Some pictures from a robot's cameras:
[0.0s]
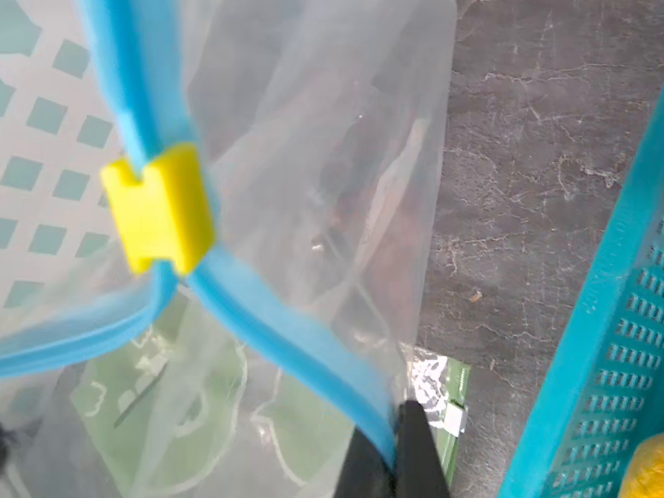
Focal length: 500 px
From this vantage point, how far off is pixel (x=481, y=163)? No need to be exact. 13 inches
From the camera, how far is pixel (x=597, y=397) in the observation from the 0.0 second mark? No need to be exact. 8 inches
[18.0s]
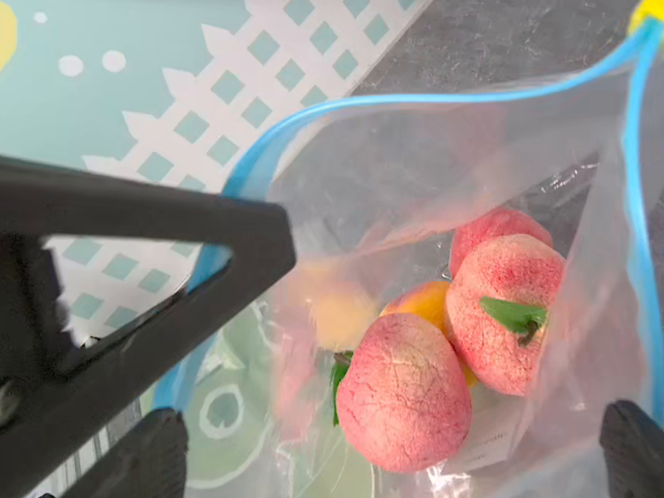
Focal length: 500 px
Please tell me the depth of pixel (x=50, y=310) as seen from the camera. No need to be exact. 5 inches
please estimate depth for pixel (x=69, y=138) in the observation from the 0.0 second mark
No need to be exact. 22 inches
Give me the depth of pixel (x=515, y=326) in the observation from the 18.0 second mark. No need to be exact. 10 inches
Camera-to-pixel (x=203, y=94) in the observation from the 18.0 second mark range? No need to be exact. 23 inches
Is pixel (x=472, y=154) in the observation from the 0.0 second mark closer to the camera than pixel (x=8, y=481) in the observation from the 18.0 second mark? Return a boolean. false
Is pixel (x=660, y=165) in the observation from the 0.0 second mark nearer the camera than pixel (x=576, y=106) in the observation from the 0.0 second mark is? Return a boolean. true
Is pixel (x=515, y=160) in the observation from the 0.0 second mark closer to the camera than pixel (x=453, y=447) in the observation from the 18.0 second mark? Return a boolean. false
